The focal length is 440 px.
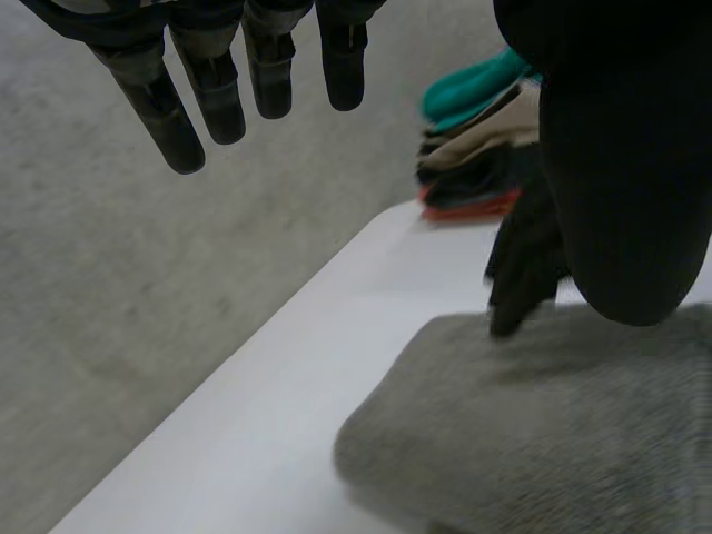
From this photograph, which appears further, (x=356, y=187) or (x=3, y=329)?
(x=356, y=187)

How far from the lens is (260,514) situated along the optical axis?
0.35 meters

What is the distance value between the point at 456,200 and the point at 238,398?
395mm

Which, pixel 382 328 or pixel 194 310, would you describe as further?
pixel 194 310

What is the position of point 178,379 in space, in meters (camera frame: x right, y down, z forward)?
(-0.269, 0.164, 0.654)

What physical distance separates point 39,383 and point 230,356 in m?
0.26

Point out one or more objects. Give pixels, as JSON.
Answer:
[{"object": "towel", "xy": [524, 435]}]

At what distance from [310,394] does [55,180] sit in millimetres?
446

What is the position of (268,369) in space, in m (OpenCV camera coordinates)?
(-0.117, 0.131, 0.577)

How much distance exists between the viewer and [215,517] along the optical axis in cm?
37.5

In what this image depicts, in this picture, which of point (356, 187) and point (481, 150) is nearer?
point (481, 150)

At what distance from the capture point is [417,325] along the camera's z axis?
47.3 cm

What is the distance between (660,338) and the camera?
11.03 inches

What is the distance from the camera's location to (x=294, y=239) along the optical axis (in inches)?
32.63

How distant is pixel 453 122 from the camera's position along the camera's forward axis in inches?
22.46

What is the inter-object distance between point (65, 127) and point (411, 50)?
868 millimetres

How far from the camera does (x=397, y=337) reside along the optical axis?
1.549 feet

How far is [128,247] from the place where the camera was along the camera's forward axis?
62.8 centimetres
